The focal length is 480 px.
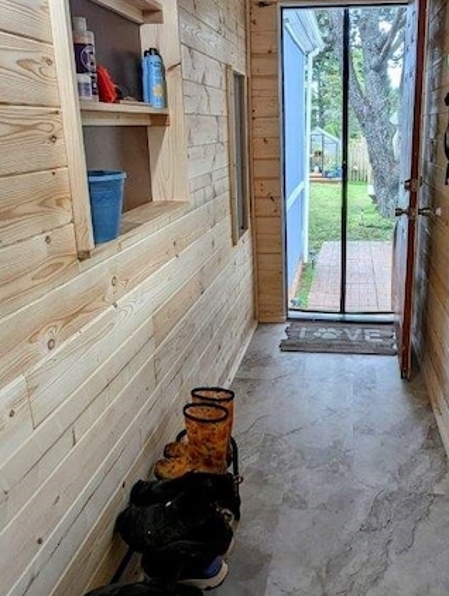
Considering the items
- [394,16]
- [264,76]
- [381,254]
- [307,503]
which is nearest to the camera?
[307,503]

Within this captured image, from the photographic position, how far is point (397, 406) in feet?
8.74

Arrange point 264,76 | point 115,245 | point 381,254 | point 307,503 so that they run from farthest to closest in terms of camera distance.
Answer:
point 381,254
point 264,76
point 307,503
point 115,245

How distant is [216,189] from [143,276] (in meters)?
1.04

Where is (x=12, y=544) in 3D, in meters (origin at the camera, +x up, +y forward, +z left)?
(-0.51, 1.15, 0.43)

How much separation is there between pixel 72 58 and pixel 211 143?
1.31 m

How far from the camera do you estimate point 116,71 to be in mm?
1751

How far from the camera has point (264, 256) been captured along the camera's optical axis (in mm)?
3779

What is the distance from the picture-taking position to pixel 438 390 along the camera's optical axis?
2.51m

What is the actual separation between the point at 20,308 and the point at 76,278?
226mm

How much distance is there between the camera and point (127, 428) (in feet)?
5.59

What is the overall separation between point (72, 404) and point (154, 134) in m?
1.16

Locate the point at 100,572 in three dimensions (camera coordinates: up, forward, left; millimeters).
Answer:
(-803, 1588, 346)

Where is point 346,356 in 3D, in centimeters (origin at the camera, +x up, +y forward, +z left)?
(-39, 328, -86)

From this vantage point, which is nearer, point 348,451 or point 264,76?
point 348,451

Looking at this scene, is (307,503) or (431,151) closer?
(307,503)

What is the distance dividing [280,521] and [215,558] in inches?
16.2

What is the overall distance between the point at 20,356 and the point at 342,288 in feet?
10.6

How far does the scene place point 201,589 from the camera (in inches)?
66.0

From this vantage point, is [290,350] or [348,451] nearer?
[348,451]

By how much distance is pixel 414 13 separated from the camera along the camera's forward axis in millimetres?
2533

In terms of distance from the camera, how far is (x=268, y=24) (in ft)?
10.5

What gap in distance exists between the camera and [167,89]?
6.14 ft
